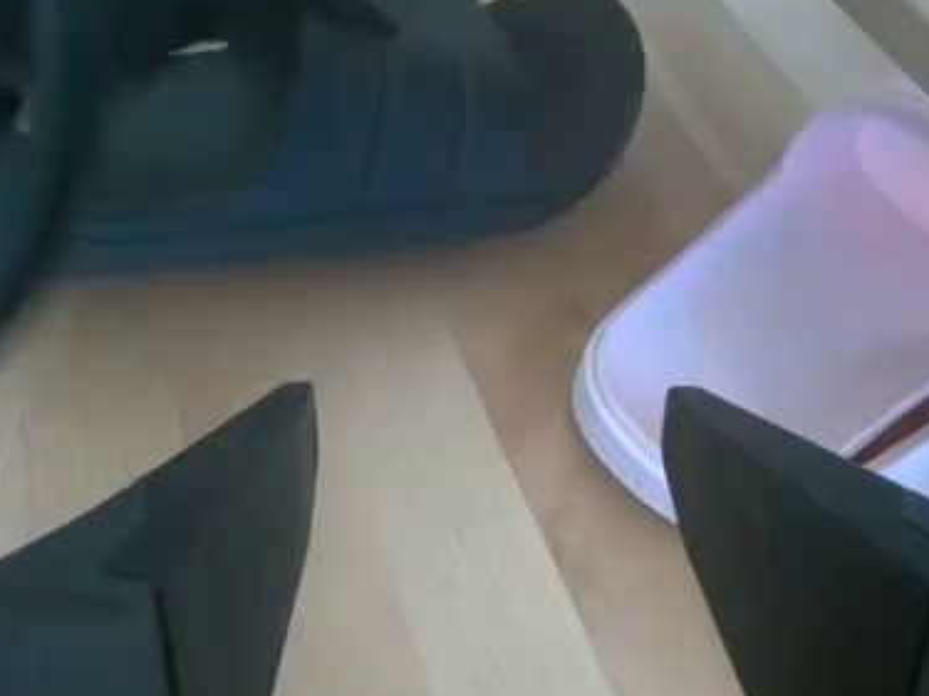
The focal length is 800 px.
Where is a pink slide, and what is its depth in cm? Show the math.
Position in the image: (885, 263)
Opposite edges: (715, 225), (898, 416)
Apparent size = √((898 − 715)² + (416 − 225)²) = 265 px
Actual size ≈ 8.4 cm
Depth = focal length × actual size / apparent size = 800 × 8.4 / 265 = 25.4 cm
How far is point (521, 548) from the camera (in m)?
0.245
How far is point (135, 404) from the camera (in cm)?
26.8
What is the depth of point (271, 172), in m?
0.225
